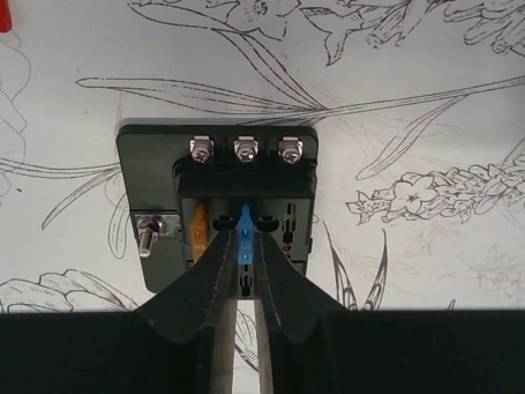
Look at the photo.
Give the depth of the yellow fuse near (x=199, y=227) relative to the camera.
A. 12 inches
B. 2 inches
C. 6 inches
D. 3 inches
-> C
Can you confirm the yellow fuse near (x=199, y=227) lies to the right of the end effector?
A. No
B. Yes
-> A
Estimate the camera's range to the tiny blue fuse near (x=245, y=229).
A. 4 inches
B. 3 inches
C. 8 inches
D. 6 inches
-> D
